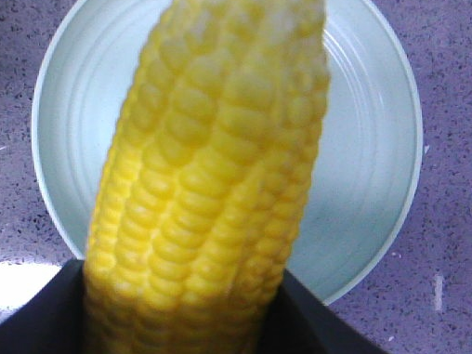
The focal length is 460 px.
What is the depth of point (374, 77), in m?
0.247
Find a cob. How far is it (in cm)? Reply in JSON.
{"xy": [203, 194], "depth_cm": 8.4}
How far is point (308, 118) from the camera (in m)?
0.083
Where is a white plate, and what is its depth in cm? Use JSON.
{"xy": [366, 173], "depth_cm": 25.0}
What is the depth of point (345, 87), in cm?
24.9
